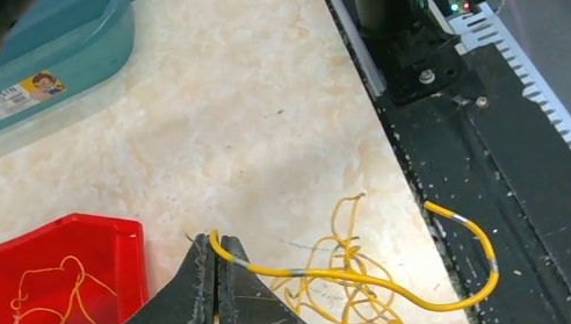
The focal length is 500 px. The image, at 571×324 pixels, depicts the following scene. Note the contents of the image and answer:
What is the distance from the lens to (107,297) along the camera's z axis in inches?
18.26

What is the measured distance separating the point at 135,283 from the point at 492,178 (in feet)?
1.02

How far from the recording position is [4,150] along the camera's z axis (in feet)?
2.02

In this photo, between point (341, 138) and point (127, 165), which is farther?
point (127, 165)

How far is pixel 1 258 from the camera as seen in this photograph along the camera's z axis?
1.440ft

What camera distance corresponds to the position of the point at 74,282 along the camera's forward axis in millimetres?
479

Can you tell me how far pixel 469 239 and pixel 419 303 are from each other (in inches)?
2.51

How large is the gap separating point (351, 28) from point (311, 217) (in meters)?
0.22

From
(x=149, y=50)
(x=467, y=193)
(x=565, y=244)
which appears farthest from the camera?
(x=149, y=50)

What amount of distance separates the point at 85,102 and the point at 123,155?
116 mm

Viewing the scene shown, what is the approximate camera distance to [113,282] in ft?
1.55

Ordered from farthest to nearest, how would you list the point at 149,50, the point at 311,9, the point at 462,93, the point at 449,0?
the point at 149,50 > the point at 311,9 > the point at 449,0 > the point at 462,93

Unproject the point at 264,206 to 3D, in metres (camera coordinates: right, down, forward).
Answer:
(-0.022, 0.042, 0.472)

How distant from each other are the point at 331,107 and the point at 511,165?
0.551 feet

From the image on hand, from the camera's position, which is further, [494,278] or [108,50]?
[108,50]

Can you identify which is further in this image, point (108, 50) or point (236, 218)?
point (108, 50)

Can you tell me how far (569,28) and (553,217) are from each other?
0.18m

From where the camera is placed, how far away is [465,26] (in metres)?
0.51

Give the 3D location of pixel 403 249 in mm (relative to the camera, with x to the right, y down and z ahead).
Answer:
(94, 71, 420)

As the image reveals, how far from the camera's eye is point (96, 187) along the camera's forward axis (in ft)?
1.77

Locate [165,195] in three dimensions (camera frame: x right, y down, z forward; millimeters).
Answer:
(-125, 35, 509)

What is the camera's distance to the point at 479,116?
17.89 inches

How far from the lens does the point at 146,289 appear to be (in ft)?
1.44
